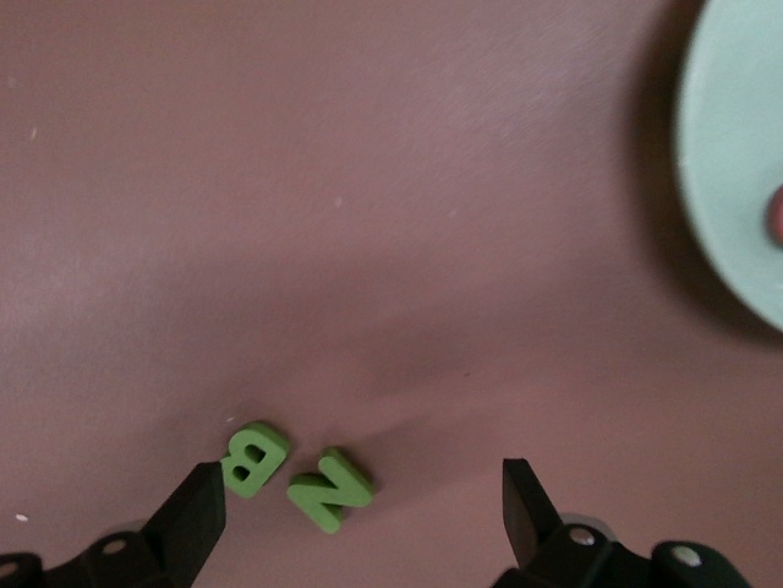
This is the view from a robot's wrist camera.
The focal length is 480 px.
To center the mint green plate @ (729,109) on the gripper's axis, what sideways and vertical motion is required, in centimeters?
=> 15.1 right, 13.3 up
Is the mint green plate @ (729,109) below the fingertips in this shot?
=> no
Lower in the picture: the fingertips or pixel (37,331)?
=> the fingertips
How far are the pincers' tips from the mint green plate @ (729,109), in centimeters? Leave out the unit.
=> 20.6
